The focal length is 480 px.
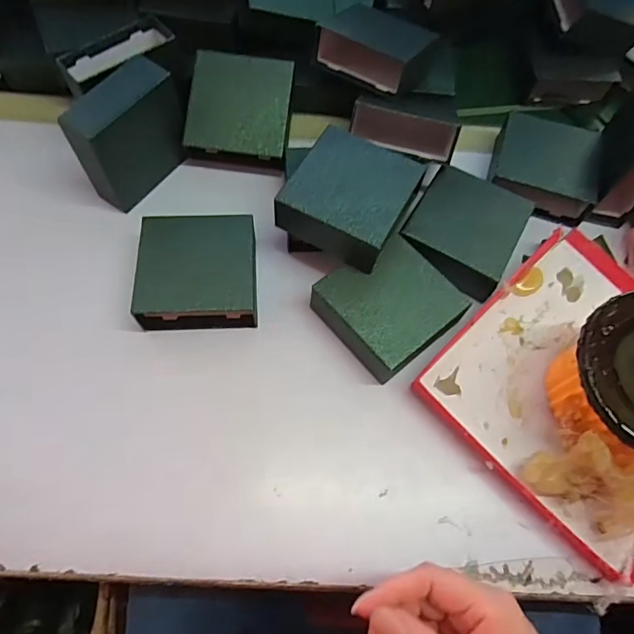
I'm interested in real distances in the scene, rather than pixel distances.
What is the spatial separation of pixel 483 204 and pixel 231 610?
1.379 ft

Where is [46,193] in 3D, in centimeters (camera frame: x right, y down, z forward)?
(-27.2, -12.4, 47.9)

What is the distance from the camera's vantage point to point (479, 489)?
347 mm

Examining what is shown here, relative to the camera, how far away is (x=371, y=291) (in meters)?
0.379

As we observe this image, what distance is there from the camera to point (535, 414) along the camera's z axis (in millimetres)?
374

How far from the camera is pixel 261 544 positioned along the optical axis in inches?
13.06

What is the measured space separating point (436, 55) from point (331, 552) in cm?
47.7

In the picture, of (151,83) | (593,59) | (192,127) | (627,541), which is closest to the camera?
(627,541)

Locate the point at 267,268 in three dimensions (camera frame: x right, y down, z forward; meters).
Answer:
(-0.043, -0.043, 0.422)

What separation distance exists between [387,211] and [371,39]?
0.615 ft

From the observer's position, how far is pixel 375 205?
367 millimetres

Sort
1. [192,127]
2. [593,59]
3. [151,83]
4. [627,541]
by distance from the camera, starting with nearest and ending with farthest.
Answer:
[627,541], [151,83], [192,127], [593,59]

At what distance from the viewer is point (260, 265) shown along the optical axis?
42.3cm

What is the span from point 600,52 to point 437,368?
15.68 inches

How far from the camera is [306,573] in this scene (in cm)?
32.6

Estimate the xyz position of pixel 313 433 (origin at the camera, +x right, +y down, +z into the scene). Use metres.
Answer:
(-0.003, 0.090, 0.367)

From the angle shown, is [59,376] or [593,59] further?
[593,59]

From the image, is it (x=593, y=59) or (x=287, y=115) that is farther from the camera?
(x=593, y=59)

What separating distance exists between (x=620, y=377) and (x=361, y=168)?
0.238 m

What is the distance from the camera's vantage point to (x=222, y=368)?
382 millimetres

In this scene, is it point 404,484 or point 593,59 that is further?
point 593,59

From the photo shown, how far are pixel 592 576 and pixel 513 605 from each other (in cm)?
10.8

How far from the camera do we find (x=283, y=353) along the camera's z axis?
393 millimetres
